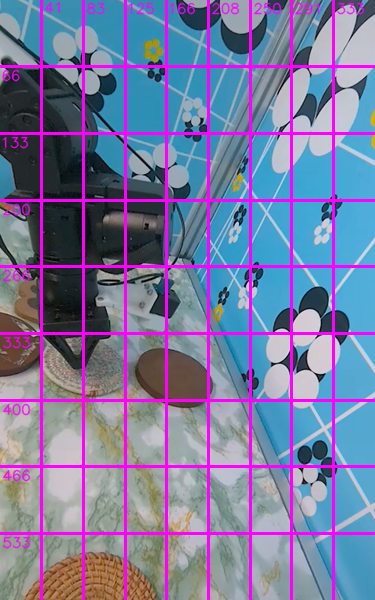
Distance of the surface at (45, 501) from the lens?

Estimated at 0.332 meters.

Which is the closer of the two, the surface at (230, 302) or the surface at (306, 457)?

The surface at (306, 457) is nearer the lens.

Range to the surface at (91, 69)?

0.763 meters, roughly.

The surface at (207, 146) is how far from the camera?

Depth: 0.876 meters.

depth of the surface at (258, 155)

Approximately 0.815 meters.

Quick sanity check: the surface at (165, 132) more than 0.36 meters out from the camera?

yes

